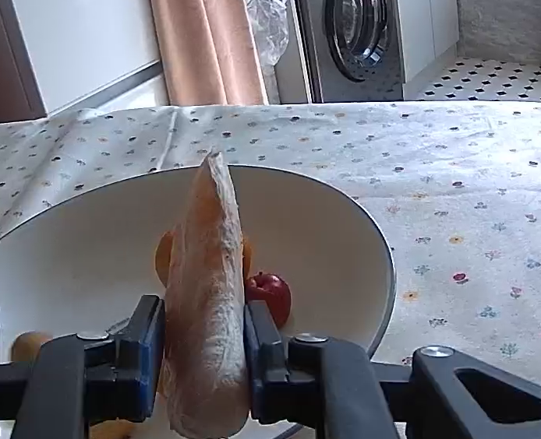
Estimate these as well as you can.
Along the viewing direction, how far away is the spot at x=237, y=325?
Somewhere near 4.7 inches.
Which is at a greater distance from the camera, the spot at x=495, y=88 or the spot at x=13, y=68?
The spot at x=495, y=88 is further.
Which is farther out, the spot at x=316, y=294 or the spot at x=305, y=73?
Looks like the spot at x=305, y=73.
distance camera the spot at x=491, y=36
The spot at x=491, y=36 sits about 100.1 inches away.
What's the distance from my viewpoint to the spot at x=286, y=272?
It's roughly 11.0 inches from the lens.
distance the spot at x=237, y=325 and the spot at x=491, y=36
That's roughly 110.0 inches.
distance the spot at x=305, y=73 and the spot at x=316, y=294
The distance is about 60.0 inches.
